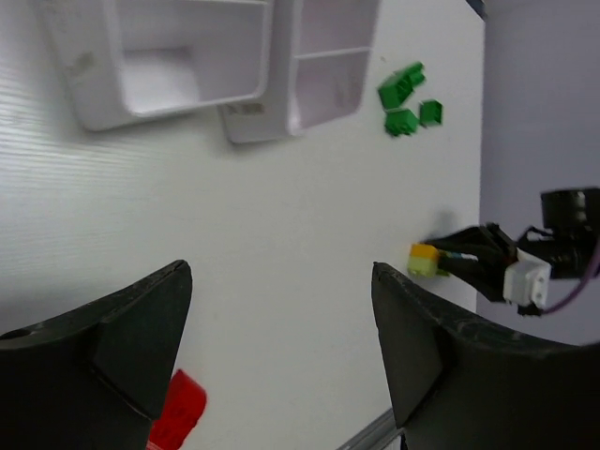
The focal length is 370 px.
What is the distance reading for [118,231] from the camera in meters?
0.246

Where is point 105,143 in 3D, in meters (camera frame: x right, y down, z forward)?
(-0.122, -0.055, 0.237)

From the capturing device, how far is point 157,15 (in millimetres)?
185

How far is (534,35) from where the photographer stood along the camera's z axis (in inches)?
28.66

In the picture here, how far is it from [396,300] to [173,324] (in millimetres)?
76

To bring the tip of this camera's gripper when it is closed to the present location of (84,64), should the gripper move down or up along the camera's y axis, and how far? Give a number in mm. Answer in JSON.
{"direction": "up", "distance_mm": 101}

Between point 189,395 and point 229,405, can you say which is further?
point 229,405

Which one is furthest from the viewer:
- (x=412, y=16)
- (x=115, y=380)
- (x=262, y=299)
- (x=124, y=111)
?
(x=412, y=16)

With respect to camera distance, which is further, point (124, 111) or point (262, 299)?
point (262, 299)

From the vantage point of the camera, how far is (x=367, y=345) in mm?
477

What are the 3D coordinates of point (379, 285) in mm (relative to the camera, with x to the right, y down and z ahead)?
(32, 21, 135)

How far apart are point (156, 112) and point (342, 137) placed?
26.3 centimetres

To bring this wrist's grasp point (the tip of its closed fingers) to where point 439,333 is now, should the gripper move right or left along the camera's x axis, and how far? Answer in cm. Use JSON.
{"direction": "right", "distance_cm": 3.7}

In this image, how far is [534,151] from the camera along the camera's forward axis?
0.738m

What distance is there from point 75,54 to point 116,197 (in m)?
0.089

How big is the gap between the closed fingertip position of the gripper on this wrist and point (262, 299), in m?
0.200

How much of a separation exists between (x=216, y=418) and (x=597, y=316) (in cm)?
74.3

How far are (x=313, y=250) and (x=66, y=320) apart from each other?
12.37 inches

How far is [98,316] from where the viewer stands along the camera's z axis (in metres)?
0.088

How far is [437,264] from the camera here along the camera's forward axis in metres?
0.544

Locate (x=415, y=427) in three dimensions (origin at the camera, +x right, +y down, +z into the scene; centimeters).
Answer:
(3.2, 5.2, 9.5)

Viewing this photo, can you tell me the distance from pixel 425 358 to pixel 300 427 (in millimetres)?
354

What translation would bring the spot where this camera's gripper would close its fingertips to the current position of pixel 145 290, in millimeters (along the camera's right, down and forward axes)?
(-38, 1, -41)

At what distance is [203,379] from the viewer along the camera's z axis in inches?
11.85

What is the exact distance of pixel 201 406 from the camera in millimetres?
278

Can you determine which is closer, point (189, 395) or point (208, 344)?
point (189, 395)

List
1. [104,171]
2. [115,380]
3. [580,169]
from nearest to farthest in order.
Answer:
1. [115,380]
2. [104,171]
3. [580,169]
